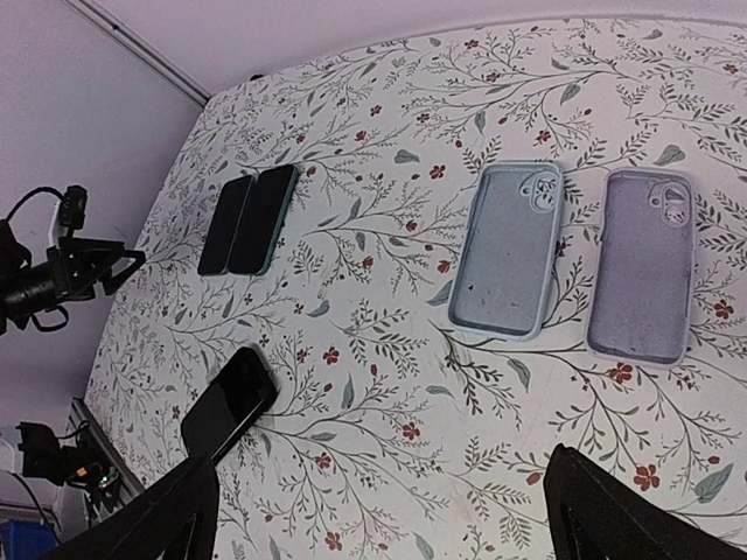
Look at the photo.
If you use the blue case seen at x=509, y=266 as a reference, is the lilac case seen at x=640, y=280 on the left or the right in the photo?
Answer:
Right.
After the gripper moves 0.2m in its pointing direction, are the fingertips beyond the point level with the lilac case seen at x=640, y=280?
Answer:
Yes.
